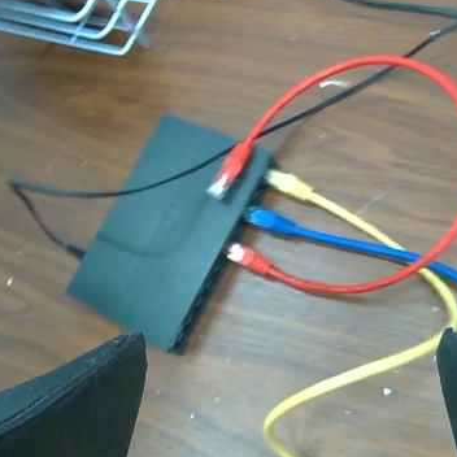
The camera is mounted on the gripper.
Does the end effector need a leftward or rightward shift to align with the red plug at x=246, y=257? left
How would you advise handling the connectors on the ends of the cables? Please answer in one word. Gently
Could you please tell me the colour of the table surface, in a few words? Brown, with a wood-grain look
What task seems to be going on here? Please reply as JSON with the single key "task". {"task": "plugging cables into or unplugging them from a box with ports"}
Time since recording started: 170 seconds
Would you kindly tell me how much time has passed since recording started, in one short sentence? 170 seconds have passed since recording started.
